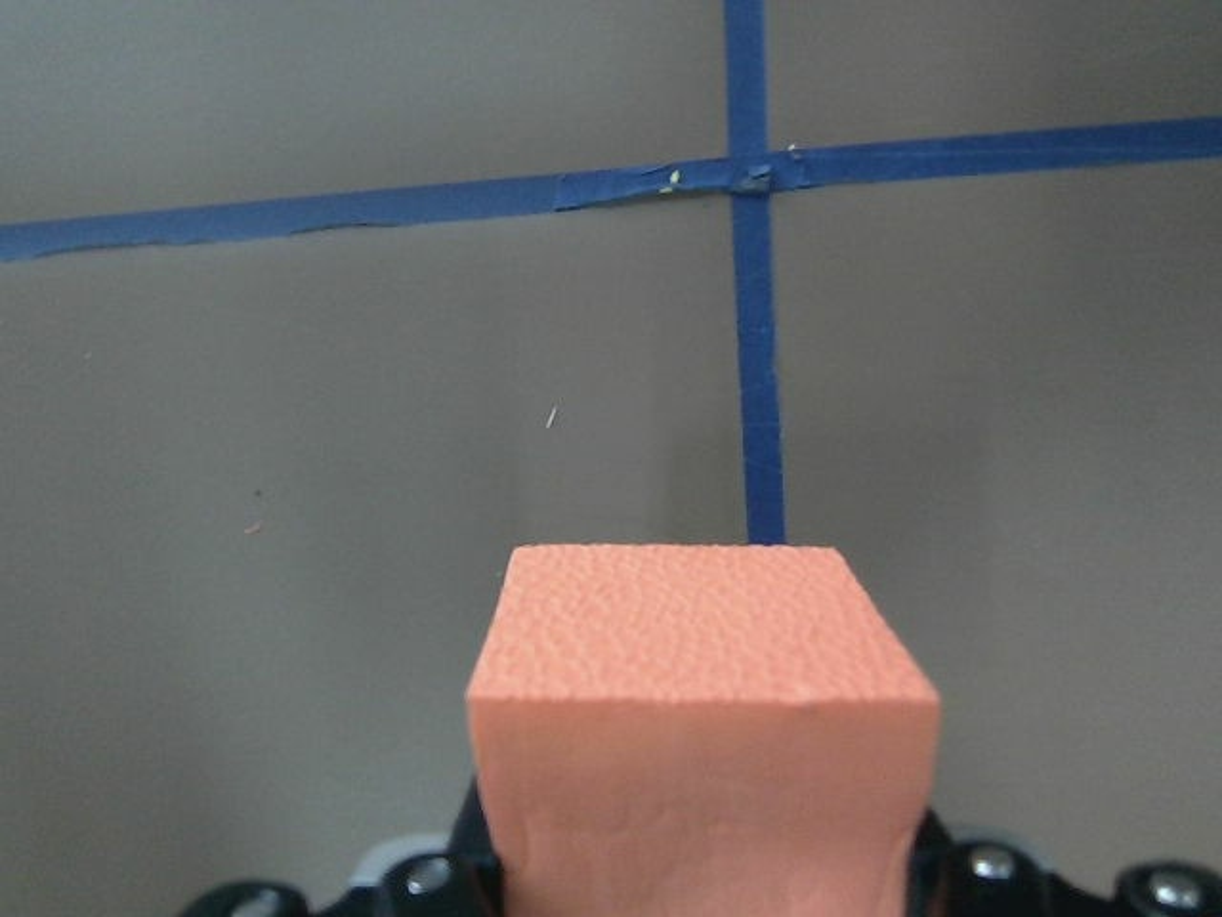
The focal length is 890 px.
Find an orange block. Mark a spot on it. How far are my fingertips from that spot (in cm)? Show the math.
Where the fingertips would meet: at (680, 780), depth ≈ 16.0 cm
Orange block: at (707, 721), depth ≈ 12.6 cm
Forward = object depth - fingertip depth = 12.6 - 16.0 = -3.4 cm
Right of the fingertips ≈ 0.1 cm
Down from the fingertips ≈ -2.1 cm
Straight-line distance = √(forward² + right² + down²) = √((-3.4)² + 0.1² + (-2.1)²) = 4.0 cm
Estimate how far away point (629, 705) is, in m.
0.126
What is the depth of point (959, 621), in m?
0.232
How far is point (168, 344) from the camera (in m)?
0.243
